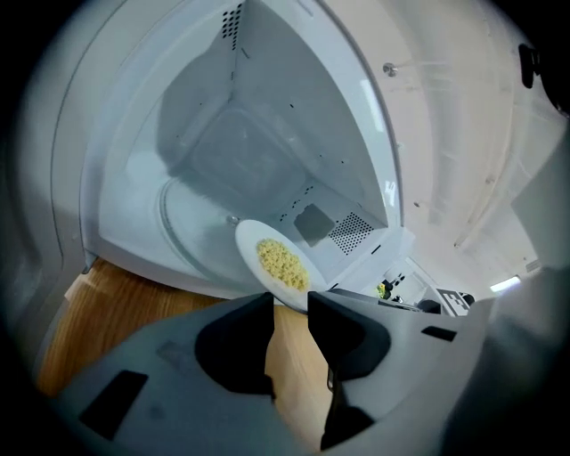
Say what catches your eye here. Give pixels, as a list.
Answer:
- plate (278, 261)

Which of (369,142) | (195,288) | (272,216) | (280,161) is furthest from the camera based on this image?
(272,216)

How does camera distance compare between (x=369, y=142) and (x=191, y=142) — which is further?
(x=191, y=142)

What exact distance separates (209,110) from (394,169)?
30.3 cm

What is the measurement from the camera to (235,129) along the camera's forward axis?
0.239 meters

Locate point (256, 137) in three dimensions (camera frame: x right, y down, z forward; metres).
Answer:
(-0.069, -0.201, 0.264)

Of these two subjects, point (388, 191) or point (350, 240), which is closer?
point (388, 191)

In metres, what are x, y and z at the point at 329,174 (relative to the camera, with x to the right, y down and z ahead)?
(0.090, -0.112, 0.263)

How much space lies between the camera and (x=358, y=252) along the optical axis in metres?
0.202

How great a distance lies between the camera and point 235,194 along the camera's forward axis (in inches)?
12.82

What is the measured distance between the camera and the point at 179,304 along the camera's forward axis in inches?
4.29

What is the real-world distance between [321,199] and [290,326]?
0.275m

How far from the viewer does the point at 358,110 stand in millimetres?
69

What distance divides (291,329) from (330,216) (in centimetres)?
22.6

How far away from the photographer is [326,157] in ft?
0.731

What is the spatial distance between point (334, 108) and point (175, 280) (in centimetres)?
20.0

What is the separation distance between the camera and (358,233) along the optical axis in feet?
0.707

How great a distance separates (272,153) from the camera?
300 mm
